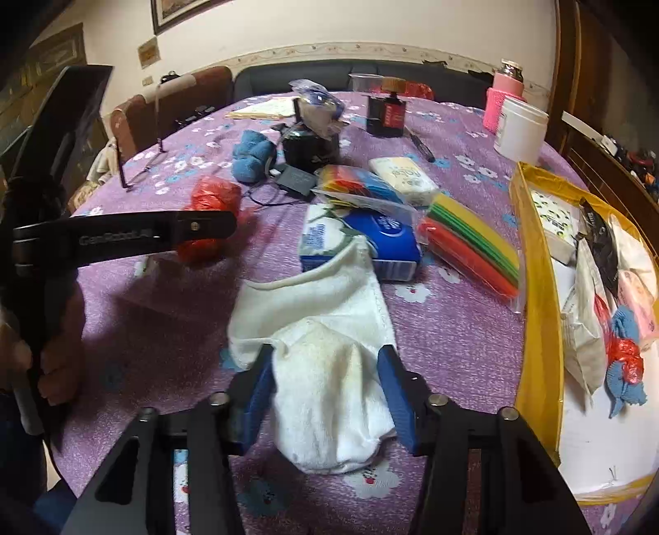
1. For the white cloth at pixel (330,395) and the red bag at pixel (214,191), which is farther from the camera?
The red bag.
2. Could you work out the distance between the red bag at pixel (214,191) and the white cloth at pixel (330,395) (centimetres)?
15.3 cm.
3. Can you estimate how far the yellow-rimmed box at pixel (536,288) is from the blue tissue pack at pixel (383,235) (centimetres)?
10.8 cm.
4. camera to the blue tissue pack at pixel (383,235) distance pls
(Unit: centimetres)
14.8 cm.
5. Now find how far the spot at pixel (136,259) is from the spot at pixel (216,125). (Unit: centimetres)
40.7 cm.
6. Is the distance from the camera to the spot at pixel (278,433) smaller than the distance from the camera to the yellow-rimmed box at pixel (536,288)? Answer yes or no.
Yes.
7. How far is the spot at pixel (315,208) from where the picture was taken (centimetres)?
16.8 cm.
